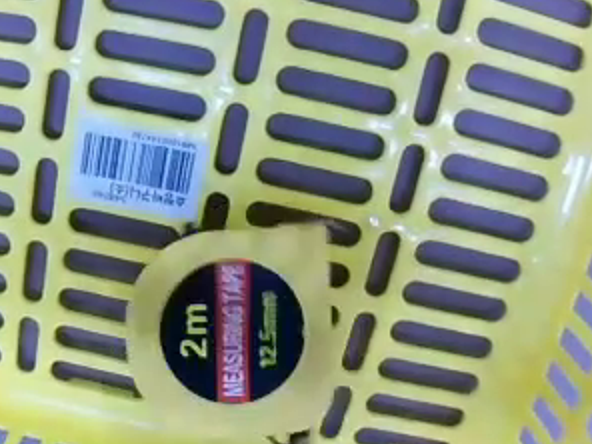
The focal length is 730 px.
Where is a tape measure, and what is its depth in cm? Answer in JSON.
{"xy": [233, 329], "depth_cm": 20.5}
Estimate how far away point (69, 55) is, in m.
0.205
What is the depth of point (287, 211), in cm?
21.6
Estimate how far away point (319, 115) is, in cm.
20.4
